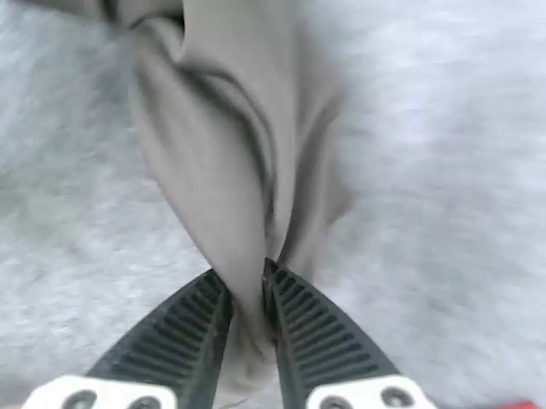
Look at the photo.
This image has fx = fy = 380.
I need the actual distance from the spot at <318, 240> to the spot at <423, 364>, not the on-screen one. [cm] Just the number.
13.7
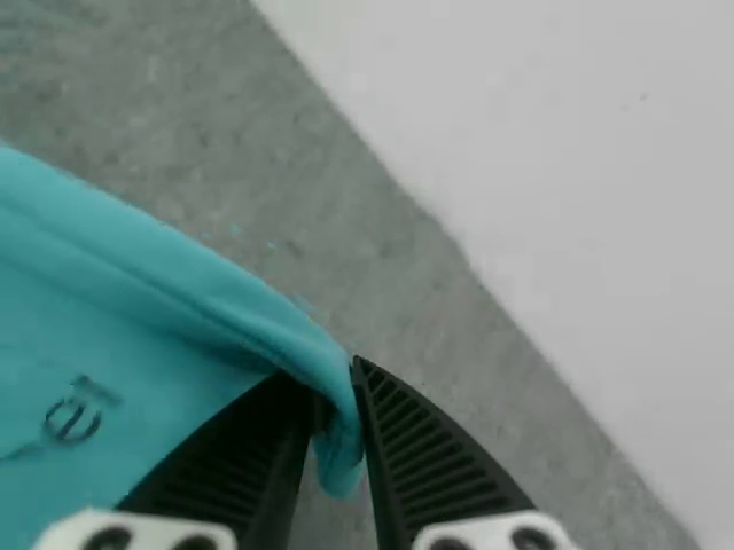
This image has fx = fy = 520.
I need the actual distance from the spot at <665, 166> to the spot at <522, 469>, not the on-screen one. [cm] Just the number.
18.5
